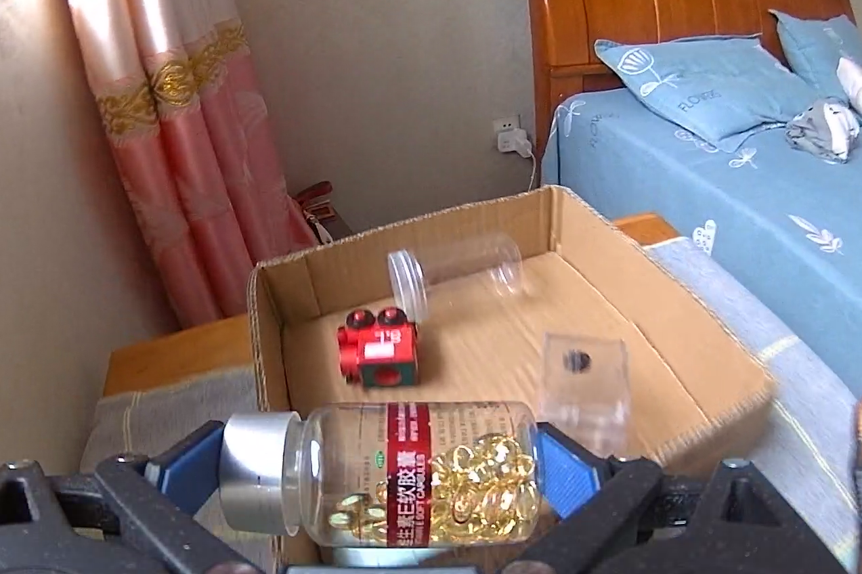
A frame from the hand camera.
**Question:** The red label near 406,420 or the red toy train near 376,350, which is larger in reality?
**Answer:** The red toy train

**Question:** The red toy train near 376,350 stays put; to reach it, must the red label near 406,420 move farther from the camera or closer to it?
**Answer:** Farther

